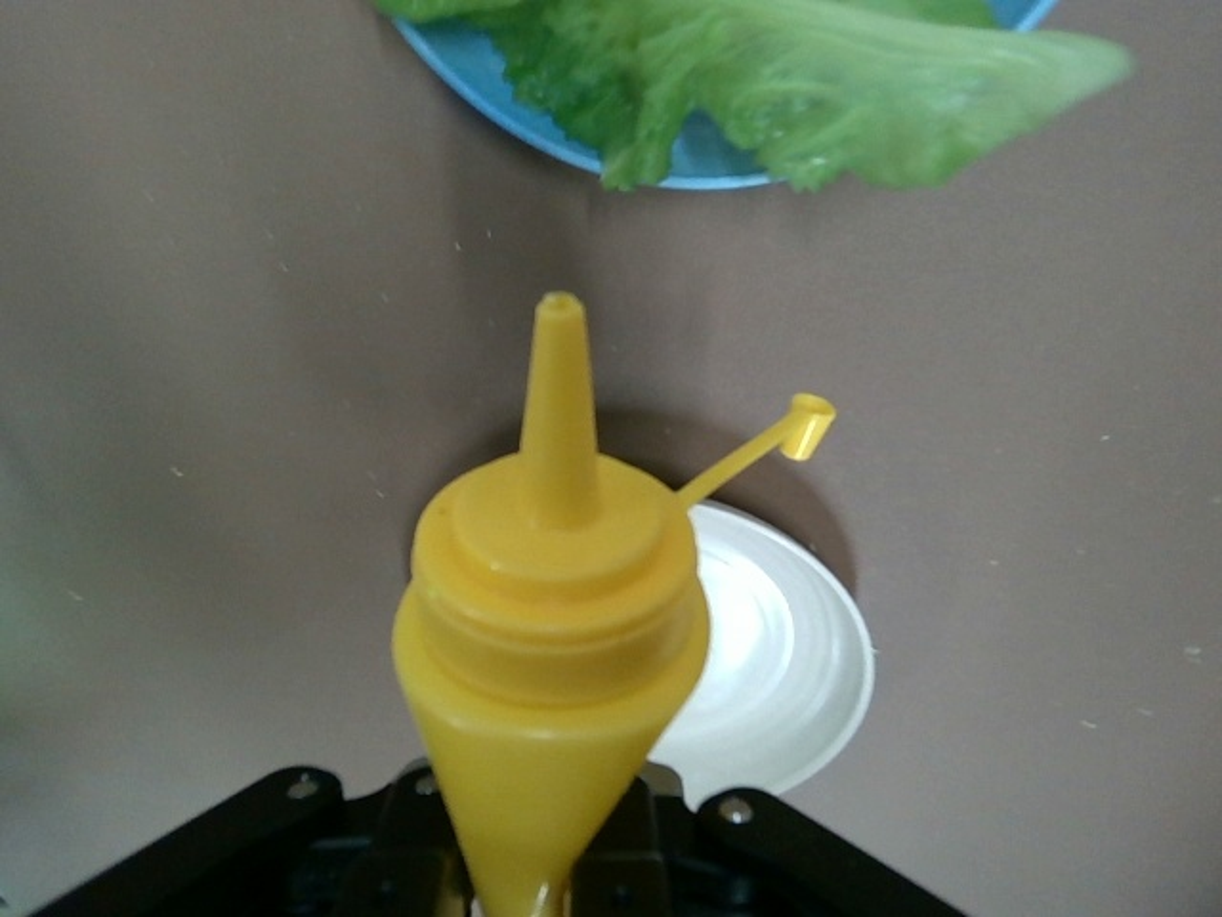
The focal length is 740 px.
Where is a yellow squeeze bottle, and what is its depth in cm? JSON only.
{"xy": [554, 616], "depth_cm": 8.5}
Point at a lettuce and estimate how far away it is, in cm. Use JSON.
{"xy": [892, 94], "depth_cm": 17.5}
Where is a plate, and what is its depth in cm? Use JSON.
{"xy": [455, 48], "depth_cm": 21.0}
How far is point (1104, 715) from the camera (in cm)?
33.5
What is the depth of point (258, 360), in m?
0.288
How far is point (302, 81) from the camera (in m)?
0.235
